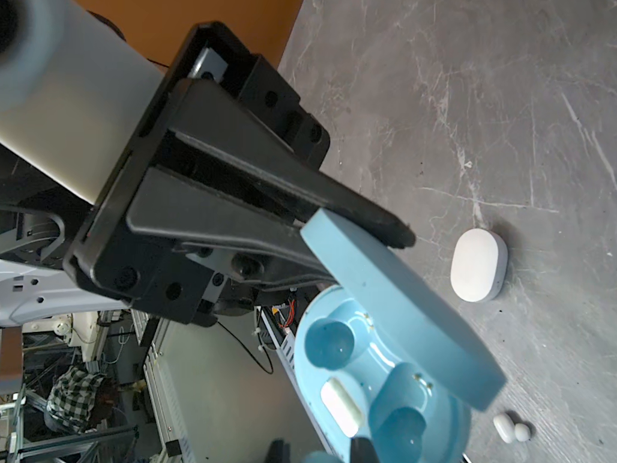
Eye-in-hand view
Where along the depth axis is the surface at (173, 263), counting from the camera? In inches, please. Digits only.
5.8
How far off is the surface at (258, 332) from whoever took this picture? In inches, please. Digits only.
24.7
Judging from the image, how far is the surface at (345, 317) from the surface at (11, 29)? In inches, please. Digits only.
4.2
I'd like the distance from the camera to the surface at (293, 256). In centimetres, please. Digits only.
10.7
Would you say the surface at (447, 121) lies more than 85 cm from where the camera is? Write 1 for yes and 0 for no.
0
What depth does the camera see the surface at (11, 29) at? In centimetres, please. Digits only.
9.1
